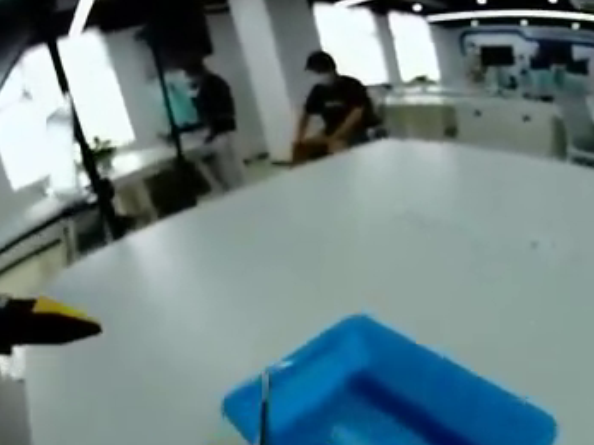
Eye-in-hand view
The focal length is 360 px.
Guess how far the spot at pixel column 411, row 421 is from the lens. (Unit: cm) Depth: 21.3 centimeters.
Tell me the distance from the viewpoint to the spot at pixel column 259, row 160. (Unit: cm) 485.7 centimeters or so.
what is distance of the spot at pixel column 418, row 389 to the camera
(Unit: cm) 21.7 centimeters from the camera.
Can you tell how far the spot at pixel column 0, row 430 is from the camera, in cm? 42.3 centimeters, roughly.
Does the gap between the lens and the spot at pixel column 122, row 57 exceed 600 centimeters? no
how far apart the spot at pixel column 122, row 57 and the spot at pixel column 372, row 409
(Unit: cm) It's about 458.0 centimeters.
